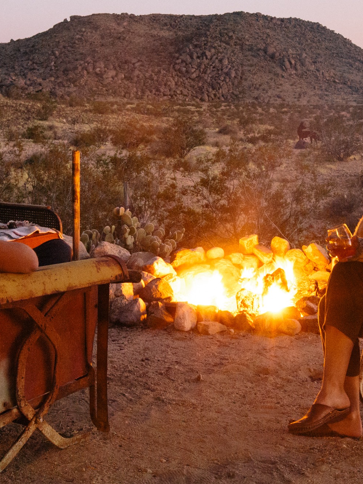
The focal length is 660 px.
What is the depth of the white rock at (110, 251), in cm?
548.8
